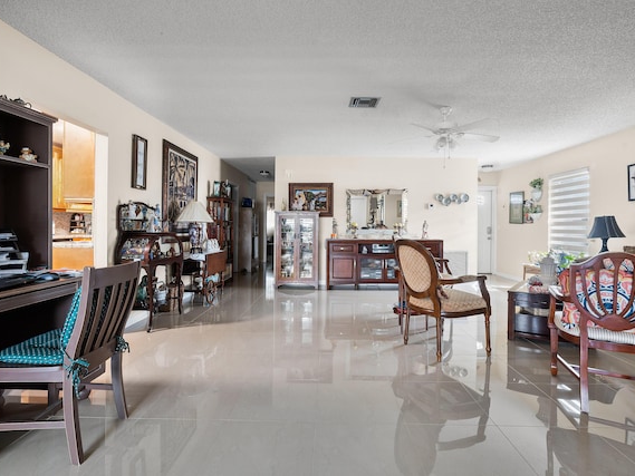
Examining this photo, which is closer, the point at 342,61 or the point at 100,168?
the point at 342,61

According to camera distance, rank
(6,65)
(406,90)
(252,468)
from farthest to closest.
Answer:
(406,90), (6,65), (252,468)

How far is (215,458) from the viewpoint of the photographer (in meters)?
1.71

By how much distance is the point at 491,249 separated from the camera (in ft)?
27.2

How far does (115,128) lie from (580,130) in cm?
559

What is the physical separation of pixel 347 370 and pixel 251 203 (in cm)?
682

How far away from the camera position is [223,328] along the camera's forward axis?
3912 mm

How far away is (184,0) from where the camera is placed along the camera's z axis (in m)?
2.20

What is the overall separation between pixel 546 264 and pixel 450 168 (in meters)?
3.73

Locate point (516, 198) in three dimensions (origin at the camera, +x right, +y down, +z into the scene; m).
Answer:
(3.94, -0.77, 7.49)

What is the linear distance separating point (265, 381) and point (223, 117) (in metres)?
3.22

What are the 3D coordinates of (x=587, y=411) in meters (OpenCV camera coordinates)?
(1.52, 0.98, 2.11)

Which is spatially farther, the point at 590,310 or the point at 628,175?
the point at 628,175

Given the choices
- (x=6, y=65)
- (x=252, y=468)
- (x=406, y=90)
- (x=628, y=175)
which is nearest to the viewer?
(x=252, y=468)

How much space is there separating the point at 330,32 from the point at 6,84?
220 cm

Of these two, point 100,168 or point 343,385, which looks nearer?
point 343,385

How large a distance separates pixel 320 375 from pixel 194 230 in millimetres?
3505

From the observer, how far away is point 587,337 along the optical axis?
7.24ft

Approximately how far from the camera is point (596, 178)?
543 centimetres

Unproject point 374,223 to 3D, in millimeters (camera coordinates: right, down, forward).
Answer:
(1040, -264, 6928)

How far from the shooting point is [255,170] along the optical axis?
8582 millimetres

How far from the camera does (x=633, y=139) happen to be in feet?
15.6

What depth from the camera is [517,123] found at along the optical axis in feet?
15.2
